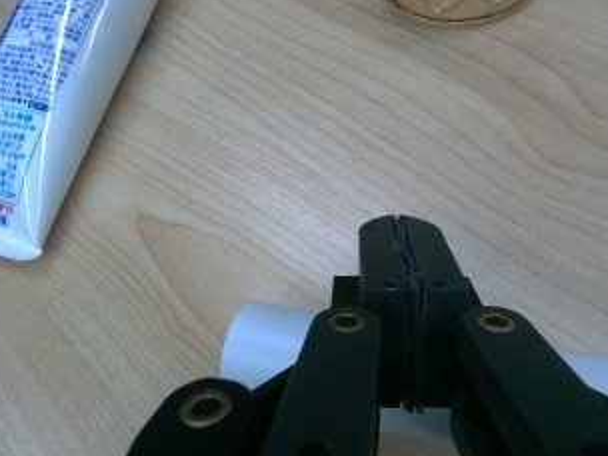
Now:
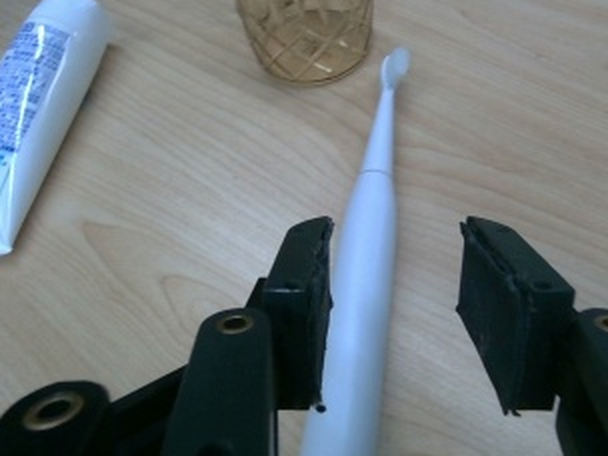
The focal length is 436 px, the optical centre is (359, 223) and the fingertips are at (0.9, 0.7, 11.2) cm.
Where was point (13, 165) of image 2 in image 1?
[44, 129]
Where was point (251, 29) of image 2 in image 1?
out of view
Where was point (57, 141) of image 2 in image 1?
[104, 97]
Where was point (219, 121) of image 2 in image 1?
[326, 74]
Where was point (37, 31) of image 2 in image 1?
out of view
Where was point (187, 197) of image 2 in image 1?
[284, 185]
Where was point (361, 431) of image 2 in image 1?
out of view
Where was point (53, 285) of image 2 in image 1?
[96, 307]
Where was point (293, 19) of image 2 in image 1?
out of view
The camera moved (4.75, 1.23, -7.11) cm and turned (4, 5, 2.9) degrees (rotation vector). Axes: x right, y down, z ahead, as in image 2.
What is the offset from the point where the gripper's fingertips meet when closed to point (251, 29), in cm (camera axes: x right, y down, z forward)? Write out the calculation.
In image 1: out of view, so can't triangulate
Depth: about 22.6 cm
Right of the camera = (x - centre x) * depth / focal length = (251 - 359) * 22.6 / 436 = -5.6 cm
Down from the camera = (y - centre y) * depth / focal length = (29 - 223) * 22.6 / 436 = -10.1 cm
From the fingertips = (right, down, depth) - fingertips = (-5.6, -10.1, 22.6) - (0.9, 0.7, 11.2) = (-6.5, -10.8, 11.4) cm
Between the fingers? no
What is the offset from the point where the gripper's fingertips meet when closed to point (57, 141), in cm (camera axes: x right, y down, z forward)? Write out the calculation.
In image 1: (104, 97)
Lens distortion: small
With the camera's turn undone = (104, 97) rotated by (-4, -5, -2.9) degrees = (49, 138)
Shift in x = 49 - 57 = -8 px, too small to triangulate
Depth: about 23.0 cm
Right of the camera: about -16.1 cm
Down from the camera: about -4.4 cm
From the fingertips = (right, down, depth) - fingertips = (-16.1, -4.4, 23.0) - (0.9, 0.7, 11.2) = (-17.0, -5.1, 11.8) cm
Between the fingers? no
